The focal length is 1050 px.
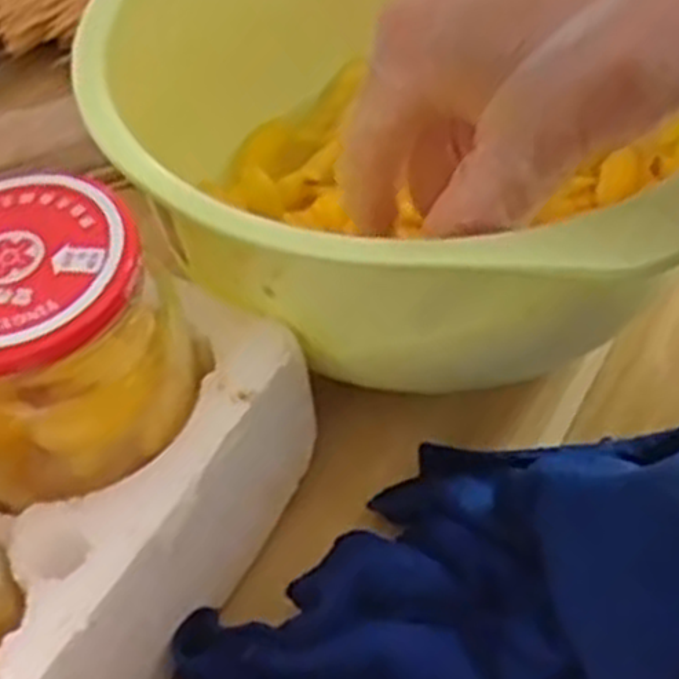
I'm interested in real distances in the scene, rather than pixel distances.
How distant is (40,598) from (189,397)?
7.8 centimetres

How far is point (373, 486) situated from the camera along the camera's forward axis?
40.2cm

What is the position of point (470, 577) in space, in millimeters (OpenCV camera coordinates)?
(45, 81, 355)

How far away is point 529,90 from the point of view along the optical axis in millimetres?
283

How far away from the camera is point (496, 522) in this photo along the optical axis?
368 millimetres

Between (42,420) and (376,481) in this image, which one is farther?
(376,481)

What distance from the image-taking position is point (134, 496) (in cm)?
31.9

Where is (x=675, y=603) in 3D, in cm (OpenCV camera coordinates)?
(10.6, 8.4, 32.7)

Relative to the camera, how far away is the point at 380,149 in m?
0.34

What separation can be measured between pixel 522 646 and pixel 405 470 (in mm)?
99

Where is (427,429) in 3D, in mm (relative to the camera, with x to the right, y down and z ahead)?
(35, 36, 419)

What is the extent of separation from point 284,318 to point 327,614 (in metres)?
0.10

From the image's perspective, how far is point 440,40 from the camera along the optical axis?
0.30m

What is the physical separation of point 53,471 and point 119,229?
76mm

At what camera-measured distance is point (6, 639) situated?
290mm

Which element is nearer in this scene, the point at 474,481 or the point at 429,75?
the point at 429,75

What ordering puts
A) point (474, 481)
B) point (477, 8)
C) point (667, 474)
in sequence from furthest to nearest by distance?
point (474, 481) → point (667, 474) → point (477, 8)

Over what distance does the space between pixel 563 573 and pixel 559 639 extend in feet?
0.07

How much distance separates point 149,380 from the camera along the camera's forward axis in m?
0.33

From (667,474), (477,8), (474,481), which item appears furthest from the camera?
(474,481)

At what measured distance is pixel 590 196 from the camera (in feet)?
1.40

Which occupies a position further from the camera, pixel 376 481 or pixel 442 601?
pixel 376 481

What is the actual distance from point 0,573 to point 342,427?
0.14 metres
